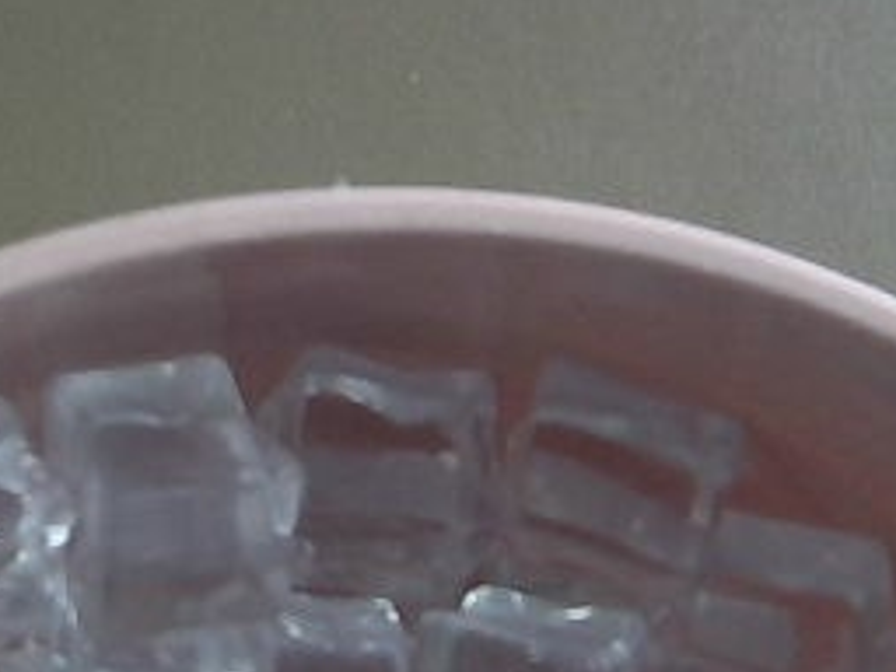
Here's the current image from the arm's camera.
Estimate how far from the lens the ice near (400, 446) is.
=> 18.0 cm
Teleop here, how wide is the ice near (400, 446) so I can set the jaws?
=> 2.0 cm
